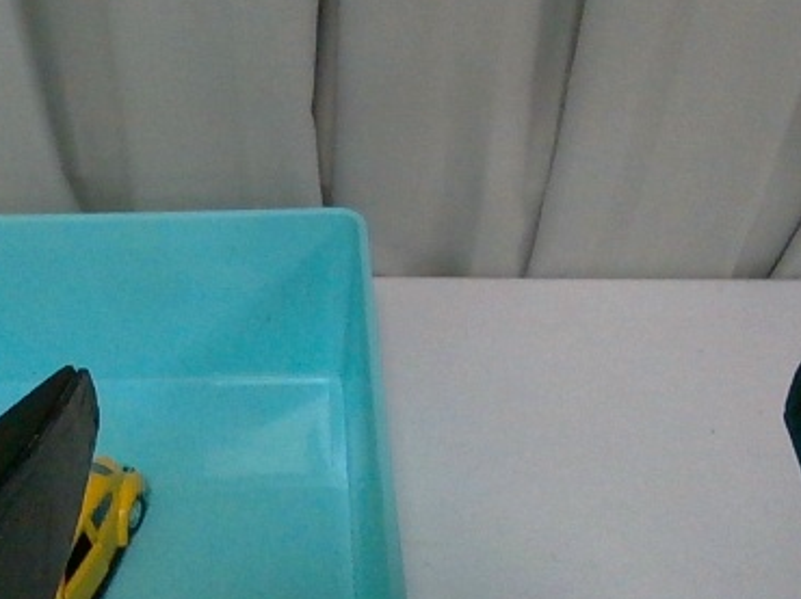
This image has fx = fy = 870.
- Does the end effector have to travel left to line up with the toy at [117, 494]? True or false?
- true
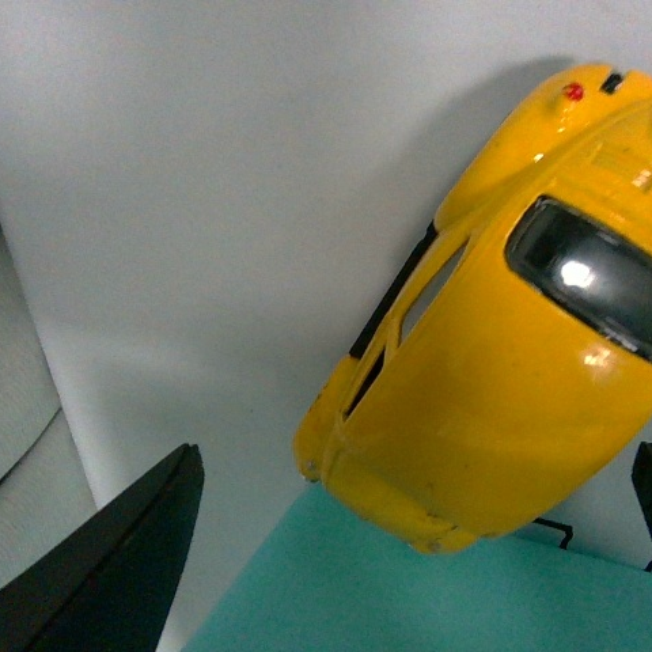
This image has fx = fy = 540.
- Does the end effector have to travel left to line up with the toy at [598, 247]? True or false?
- false
